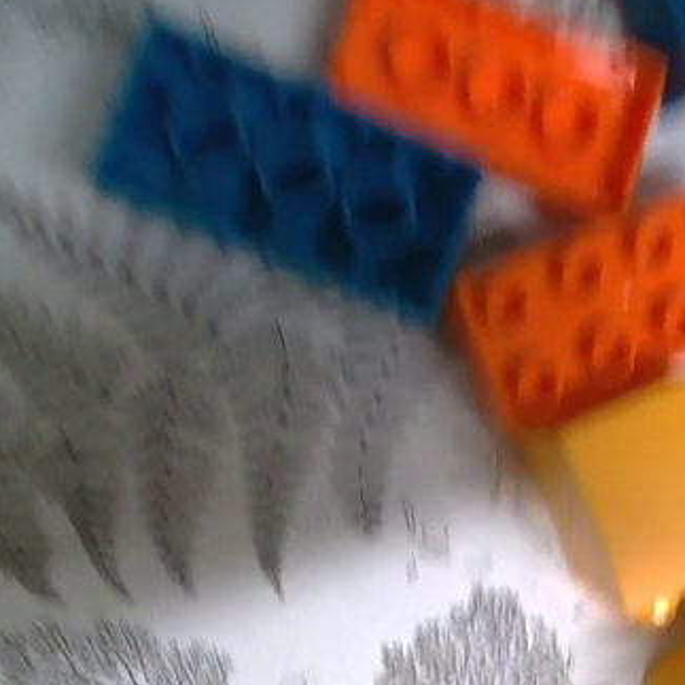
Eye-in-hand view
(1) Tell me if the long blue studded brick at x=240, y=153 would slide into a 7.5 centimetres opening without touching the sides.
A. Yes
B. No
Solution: A.
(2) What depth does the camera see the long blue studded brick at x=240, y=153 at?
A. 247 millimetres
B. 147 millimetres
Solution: B.
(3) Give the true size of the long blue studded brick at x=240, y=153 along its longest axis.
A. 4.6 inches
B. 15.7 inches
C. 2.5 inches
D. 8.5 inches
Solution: C.
